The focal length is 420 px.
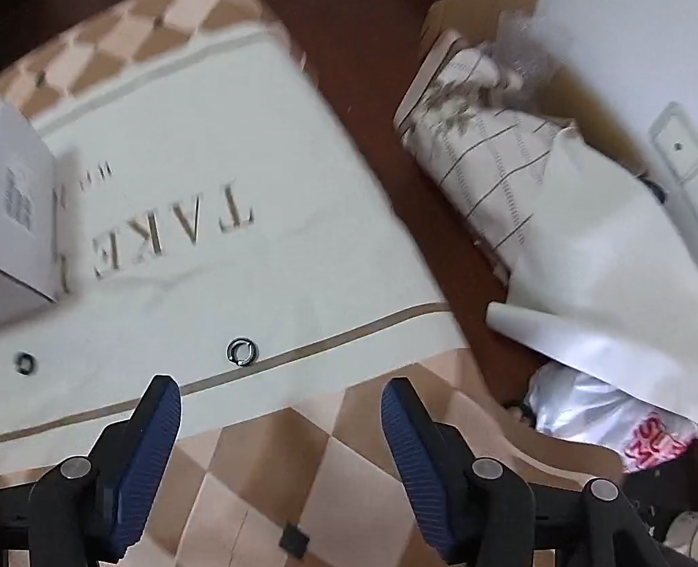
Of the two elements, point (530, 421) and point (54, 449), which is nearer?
point (54, 449)

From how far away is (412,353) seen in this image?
0.191 m

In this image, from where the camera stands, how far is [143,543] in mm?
160

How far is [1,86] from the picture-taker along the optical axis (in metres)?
0.276

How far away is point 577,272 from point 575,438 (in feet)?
0.728

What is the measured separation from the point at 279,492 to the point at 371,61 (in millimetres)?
907

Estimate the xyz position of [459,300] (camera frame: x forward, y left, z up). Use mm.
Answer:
(656, -176, -27)

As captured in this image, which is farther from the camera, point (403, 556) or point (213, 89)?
point (213, 89)

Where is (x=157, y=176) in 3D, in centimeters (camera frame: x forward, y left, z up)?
(22.7, 11.2, 6.4)

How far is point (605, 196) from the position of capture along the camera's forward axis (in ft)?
1.606

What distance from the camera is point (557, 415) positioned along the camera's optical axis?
50.9cm

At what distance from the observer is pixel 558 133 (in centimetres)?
54.8

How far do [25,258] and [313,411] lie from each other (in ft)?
0.563

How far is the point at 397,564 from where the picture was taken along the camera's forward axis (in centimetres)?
15.9

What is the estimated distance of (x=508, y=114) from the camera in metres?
0.566

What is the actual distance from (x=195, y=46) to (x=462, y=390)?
11.51 inches

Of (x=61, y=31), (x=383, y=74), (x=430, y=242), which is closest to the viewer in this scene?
(x=430, y=242)

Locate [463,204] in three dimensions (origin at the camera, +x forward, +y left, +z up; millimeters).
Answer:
(540, -154, 103)

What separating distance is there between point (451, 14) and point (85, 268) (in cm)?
54.2

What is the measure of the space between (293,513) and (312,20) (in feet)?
3.485

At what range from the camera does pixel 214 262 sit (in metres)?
0.208

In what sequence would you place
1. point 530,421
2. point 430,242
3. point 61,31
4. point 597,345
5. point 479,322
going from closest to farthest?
point 597,345 < point 530,421 < point 479,322 < point 430,242 < point 61,31

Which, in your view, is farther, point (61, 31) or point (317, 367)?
point (61, 31)
